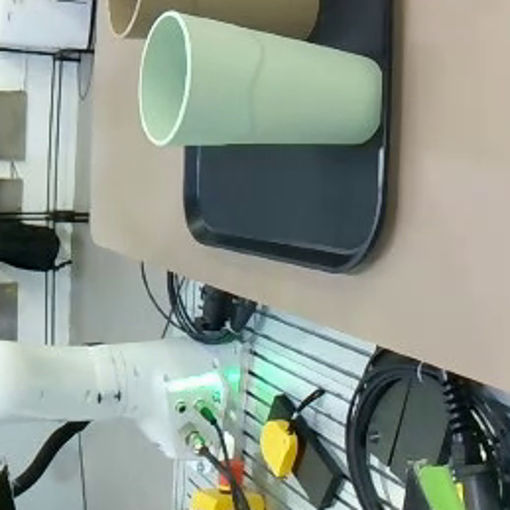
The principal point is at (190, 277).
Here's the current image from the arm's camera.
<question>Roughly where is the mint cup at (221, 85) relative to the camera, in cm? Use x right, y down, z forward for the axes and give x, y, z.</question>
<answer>(1.9, -11.8, 42.0)</answer>
